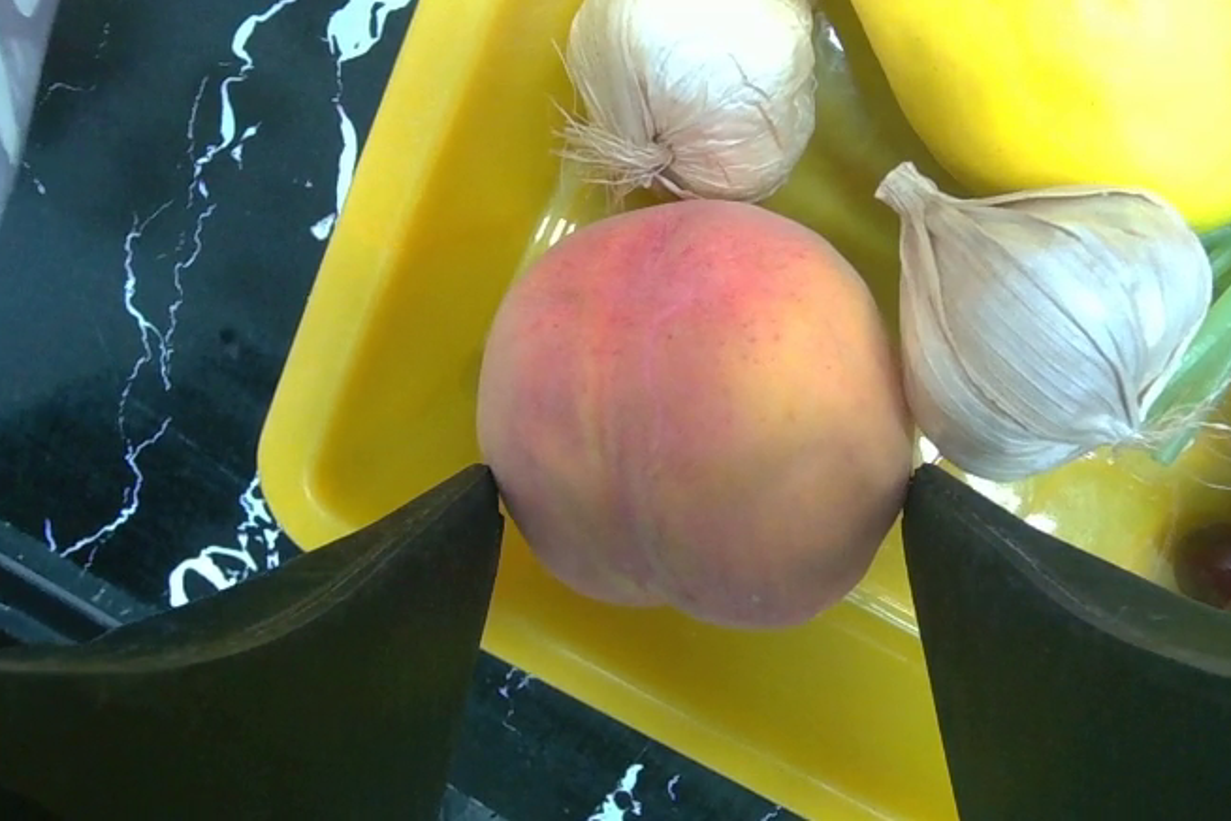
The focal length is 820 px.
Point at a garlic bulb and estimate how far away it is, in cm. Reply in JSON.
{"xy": [1056, 289], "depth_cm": 10.7}
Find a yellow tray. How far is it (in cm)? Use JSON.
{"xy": [795, 707], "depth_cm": 16.4}
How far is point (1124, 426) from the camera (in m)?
0.114
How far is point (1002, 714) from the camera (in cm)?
9.9
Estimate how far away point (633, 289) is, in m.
0.121
